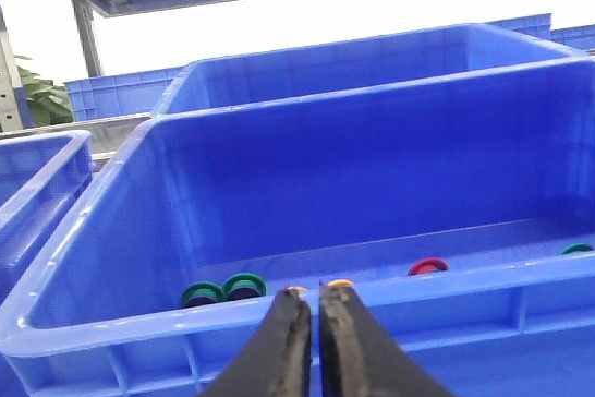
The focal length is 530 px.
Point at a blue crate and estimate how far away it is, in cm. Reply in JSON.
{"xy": [270, 75], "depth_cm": 80.2}
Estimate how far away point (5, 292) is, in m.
0.311
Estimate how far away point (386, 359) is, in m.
0.085
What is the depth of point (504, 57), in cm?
67.5
